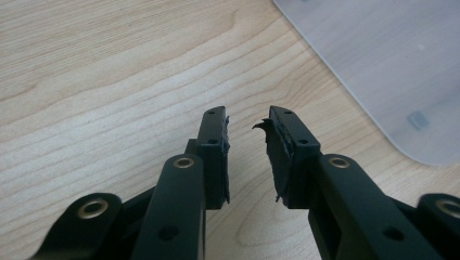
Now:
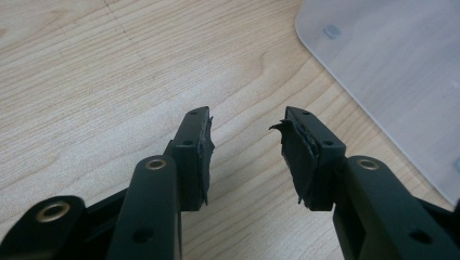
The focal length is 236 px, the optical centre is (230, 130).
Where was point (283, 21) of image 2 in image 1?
out of view
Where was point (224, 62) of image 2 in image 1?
[197, 16]
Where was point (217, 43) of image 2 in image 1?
[193, 0]
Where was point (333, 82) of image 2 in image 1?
[300, 39]
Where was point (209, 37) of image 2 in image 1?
out of view
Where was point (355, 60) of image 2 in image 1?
[324, 21]
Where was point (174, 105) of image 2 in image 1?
[145, 49]
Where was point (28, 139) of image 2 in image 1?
[10, 68]
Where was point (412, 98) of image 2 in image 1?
[377, 57]
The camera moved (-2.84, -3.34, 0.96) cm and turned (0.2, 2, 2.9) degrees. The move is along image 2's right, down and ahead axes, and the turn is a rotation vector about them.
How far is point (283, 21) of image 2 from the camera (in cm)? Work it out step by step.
In image 1: out of view, so can't triangulate
Depth ≈ 17.1 cm
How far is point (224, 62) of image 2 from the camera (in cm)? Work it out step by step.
In image 1: (197, 16)
Lens distortion: small
With the camera's turn undone = (197, 16) rotated by (-0.2, -2, -2.9) degrees = (183, 18)
Shift in y = 18 − 62 = -44 px
Pixels from centre = 18 − 130 = -112 px
Depth = (focal length × move down − pixels from centre × move ahead) / shift = (236 × (-3.34) − (-112) × 0.96) / (-44) = (-788.24 − (-107.52)) / (-44) = -680.72 / (-44) = 15.5 cm
